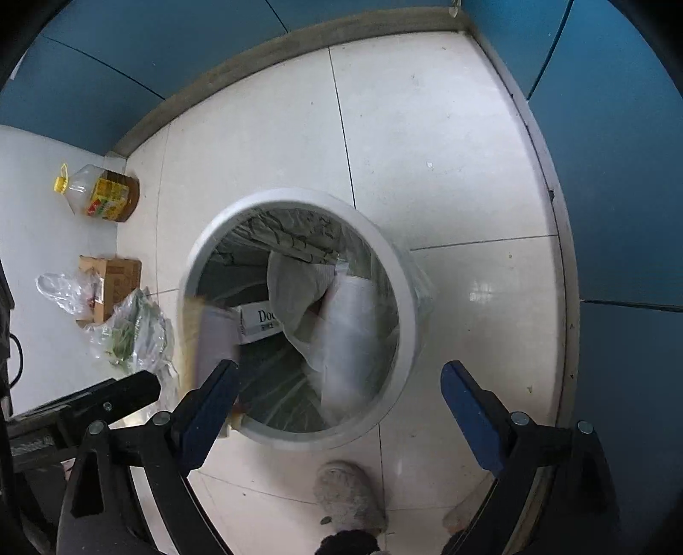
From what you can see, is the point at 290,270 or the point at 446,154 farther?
the point at 446,154

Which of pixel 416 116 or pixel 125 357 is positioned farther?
pixel 125 357

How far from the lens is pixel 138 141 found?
652mm

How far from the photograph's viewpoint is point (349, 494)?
42.2 centimetres

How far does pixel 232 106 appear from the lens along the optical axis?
556 millimetres

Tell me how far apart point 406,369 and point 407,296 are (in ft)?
0.192

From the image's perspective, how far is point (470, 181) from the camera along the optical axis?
417 mm

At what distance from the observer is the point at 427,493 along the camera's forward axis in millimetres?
436

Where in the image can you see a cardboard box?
[113, 278]

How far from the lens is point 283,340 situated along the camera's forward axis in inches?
13.66

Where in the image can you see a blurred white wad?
(350, 333)

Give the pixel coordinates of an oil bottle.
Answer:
(107, 194)

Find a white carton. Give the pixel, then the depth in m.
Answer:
(261, 320), 0.318 m

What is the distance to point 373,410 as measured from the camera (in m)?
0.211

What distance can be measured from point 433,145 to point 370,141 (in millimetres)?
123

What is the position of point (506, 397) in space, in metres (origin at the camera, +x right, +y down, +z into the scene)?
(0.309, 0.198, 0.401)

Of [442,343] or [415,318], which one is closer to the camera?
[415,318]

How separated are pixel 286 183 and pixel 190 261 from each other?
326 mm

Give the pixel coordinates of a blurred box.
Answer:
(214, 337)

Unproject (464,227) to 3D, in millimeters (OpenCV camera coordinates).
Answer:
(217, -111, 423)

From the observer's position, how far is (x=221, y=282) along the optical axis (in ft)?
0.957

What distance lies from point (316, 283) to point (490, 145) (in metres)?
0.424
